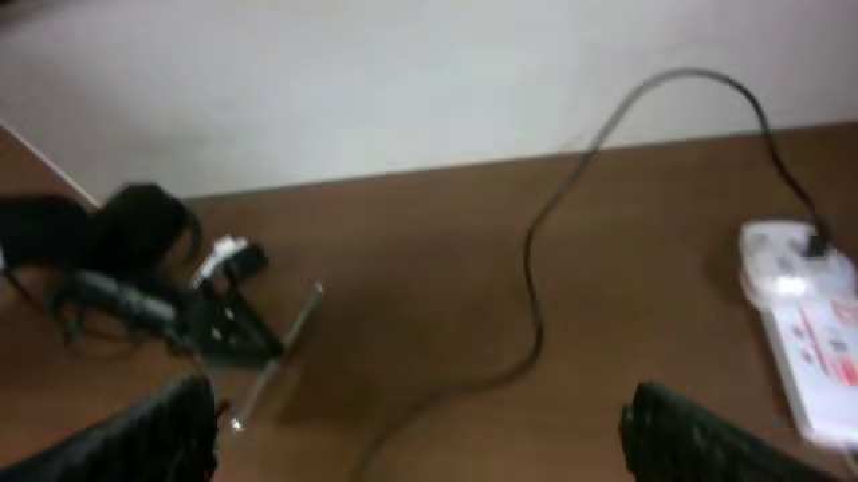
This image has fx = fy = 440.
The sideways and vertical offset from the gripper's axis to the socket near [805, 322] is 31 centimetres to the right and 14 centimetres down.
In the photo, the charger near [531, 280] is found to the right of the gripper.
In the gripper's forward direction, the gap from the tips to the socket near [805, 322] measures 22 centimetres.
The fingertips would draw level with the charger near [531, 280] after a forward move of 36 centimetres.
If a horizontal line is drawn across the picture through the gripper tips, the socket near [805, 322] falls above it.
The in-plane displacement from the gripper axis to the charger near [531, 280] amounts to 12 centimetres to the right and 18 centimetres down.
